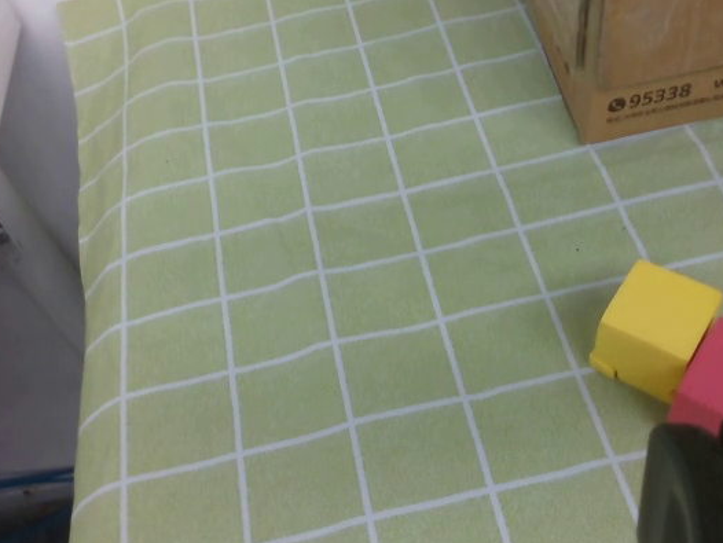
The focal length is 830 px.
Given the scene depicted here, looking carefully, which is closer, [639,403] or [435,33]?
[639,403]

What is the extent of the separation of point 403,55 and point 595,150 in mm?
133

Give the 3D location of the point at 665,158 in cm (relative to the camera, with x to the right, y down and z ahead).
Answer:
(15.1, -5.6, 41.2)

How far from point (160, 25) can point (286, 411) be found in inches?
11.81

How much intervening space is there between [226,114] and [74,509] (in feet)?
0.754

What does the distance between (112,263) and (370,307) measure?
5.51 inches

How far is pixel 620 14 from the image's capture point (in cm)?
35.2

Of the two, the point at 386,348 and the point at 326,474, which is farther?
the point at 386,348

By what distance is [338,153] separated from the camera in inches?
17.62

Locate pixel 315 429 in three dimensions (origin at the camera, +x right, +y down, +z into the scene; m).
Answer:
(-0.019, 0.067, 0.350)

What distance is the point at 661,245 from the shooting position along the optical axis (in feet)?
1.252

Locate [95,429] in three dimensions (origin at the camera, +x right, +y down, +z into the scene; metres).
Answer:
(-0.117, 0.070, 0.372)

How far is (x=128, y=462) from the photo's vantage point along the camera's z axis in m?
0.354

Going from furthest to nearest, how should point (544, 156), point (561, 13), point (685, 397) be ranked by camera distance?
point (544, 156) → point (561, 13) → point (685, 397)

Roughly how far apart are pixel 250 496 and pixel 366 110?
227mm

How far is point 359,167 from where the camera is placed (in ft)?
1.443

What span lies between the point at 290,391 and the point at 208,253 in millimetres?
94

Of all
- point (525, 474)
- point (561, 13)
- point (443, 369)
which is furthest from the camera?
point (561, 13)

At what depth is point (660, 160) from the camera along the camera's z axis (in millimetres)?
412

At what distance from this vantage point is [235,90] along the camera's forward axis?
49.1 centimetres

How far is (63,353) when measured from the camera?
0.873 meters

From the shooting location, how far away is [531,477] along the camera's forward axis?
1.062 ft

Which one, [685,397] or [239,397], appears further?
[239,397]
